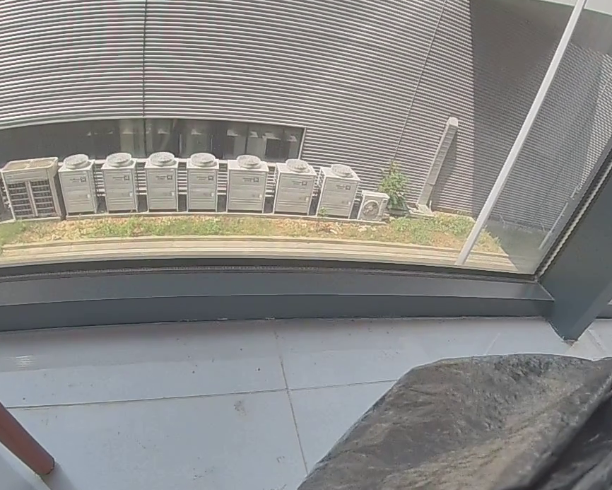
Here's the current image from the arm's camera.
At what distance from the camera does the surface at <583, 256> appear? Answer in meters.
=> Somewhere near 0.681 m.
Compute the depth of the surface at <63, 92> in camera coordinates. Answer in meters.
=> It's about 0.444 m away.
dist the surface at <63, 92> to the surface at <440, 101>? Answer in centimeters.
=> Estimated: 52.9 cm.
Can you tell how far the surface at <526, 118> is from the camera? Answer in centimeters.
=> 58.7 cm or so.
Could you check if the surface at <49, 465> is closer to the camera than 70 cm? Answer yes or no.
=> Yes.
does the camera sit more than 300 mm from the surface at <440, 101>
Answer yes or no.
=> Yes.
